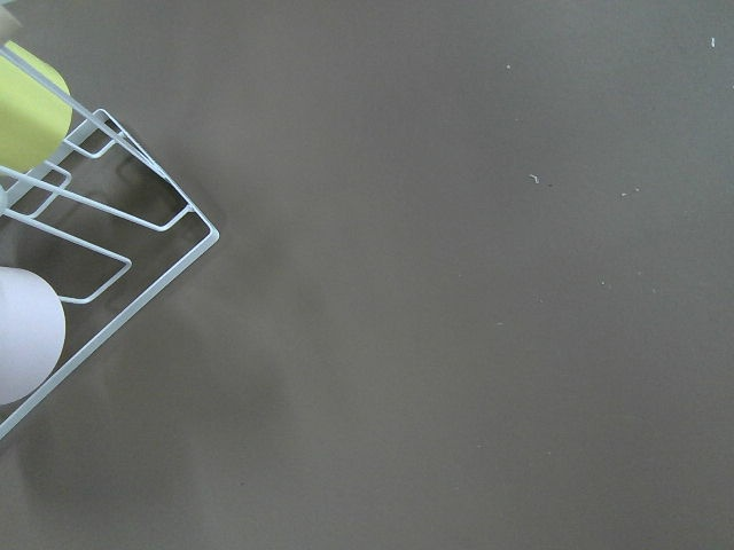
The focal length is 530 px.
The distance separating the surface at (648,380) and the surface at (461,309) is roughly 12.9 cm.
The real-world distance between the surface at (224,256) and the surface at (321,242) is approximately 7.2 cm.
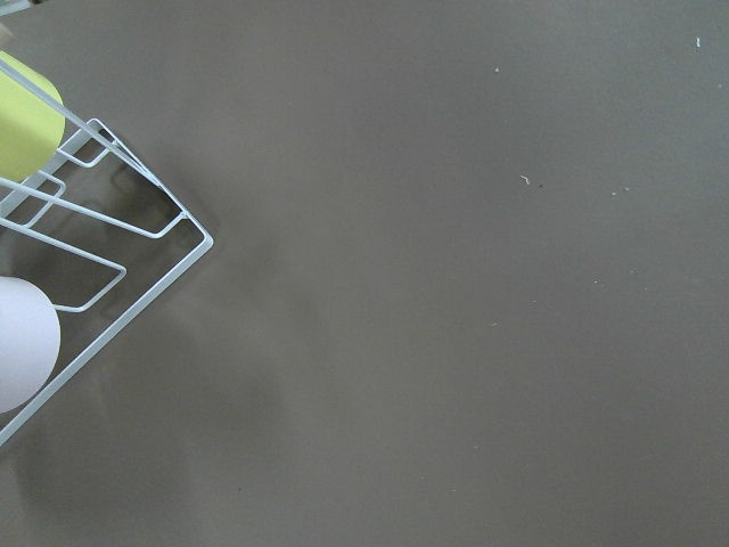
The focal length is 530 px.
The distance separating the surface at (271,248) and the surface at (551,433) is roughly 23.1 cm.
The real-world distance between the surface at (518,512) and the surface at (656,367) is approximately 13.1 cm.
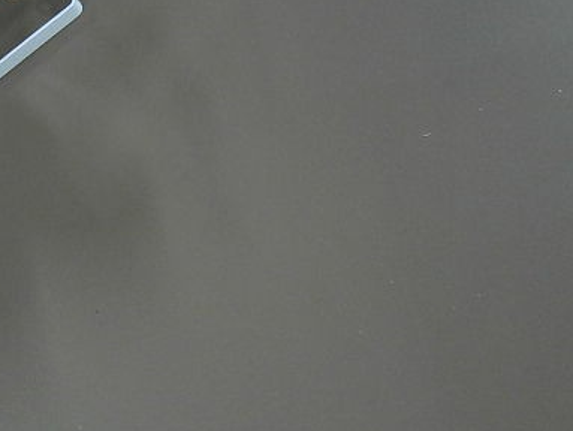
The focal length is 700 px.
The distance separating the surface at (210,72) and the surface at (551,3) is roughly 19.4 cm.
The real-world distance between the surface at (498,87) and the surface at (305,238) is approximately 13.5 cm.
